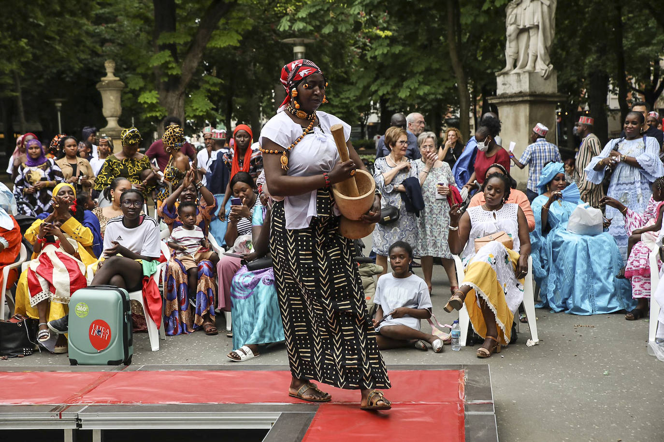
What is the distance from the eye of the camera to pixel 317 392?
4.51 meters

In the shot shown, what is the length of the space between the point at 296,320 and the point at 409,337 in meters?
2.05

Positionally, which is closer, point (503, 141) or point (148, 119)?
point (503, 141)

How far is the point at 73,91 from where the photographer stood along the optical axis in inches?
1374

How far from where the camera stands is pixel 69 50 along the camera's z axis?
25.4 m

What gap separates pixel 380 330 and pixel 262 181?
1658 millimetres

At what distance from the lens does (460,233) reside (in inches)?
258

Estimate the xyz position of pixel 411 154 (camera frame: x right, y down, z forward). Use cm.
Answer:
(96, -80, 879)

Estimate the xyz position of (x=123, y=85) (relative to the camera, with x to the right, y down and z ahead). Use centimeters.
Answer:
(-480, -314, 1688)

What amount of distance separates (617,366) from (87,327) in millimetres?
4180

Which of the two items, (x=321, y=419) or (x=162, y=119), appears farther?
(x=162, y=119)

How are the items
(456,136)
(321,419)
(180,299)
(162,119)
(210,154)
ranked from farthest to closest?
(162,119)
(210,154)
(456,136)
(180,299)
(321,419)

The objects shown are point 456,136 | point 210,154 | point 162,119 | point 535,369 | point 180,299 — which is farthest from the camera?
point 162,119

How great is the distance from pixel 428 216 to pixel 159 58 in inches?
432

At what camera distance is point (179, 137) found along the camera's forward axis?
342 inches

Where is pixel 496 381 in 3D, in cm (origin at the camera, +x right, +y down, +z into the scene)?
(121, 119, 538)

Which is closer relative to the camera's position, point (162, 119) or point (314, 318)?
point (314, 318)

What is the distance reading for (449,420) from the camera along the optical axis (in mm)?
4145

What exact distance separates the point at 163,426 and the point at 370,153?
22.4 meters

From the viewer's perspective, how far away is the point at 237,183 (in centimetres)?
728

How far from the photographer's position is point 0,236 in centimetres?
680

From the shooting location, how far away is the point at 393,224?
7953 millimetres

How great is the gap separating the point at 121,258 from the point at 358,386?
122 inches
